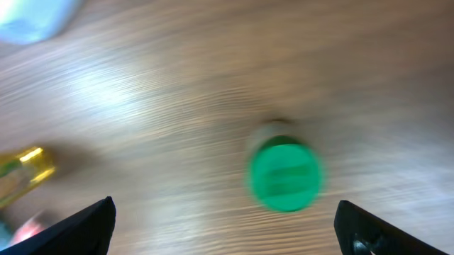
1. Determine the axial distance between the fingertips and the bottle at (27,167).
about 18.3 cm
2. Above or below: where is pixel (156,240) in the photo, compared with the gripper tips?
below
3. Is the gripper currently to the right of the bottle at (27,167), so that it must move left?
yes
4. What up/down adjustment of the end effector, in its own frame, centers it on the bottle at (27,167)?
down: 10.6 cm
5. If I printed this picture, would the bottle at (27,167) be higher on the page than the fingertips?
yes
